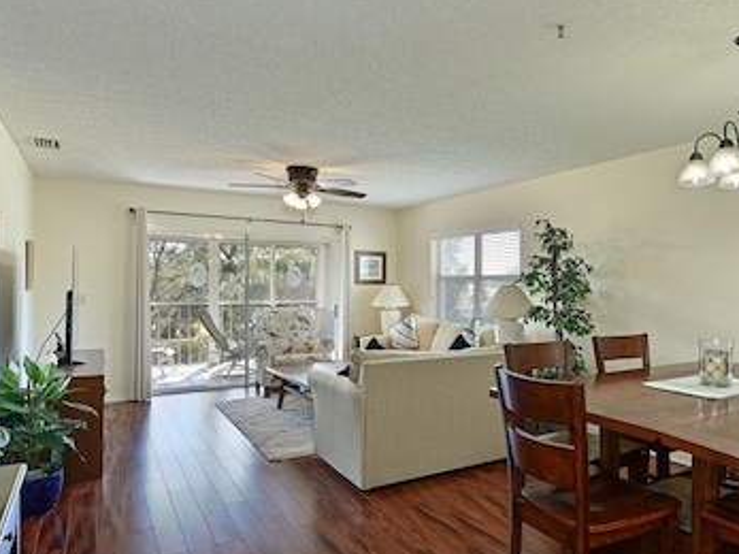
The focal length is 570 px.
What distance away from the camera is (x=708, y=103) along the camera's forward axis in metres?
2.92

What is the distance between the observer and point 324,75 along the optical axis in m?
2.99

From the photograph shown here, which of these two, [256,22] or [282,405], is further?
[282,405]

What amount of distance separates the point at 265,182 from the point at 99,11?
359cm

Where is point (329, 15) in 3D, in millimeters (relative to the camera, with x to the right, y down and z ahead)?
(-136, -1023, 2313)

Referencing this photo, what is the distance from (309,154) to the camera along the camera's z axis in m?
4.78

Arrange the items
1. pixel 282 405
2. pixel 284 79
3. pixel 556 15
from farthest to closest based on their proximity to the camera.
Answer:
pixel 282 405, pixel 284 79, pixel 556 15

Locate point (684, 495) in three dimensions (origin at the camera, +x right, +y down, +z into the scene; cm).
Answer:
(127, 89, 211)

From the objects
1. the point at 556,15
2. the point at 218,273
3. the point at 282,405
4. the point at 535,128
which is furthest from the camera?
the point at 218,273

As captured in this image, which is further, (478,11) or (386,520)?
(386,520)

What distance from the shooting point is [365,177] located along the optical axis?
570cm

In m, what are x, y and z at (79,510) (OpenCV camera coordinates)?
(-1.58, 1.32, 3.67)

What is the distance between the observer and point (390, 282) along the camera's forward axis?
26.4 feet

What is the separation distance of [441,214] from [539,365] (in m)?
4.69

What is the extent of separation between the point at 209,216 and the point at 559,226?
4.07 meters

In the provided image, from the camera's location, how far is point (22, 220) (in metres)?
5.47

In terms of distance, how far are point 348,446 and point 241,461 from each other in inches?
39.0

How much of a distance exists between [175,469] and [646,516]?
3.43 m

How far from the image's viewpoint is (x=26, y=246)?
5673 mm

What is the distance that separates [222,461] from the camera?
175 inches

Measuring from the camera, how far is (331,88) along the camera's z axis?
10.4ft

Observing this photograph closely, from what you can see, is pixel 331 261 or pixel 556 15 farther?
pixel 331 261

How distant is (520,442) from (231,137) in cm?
329
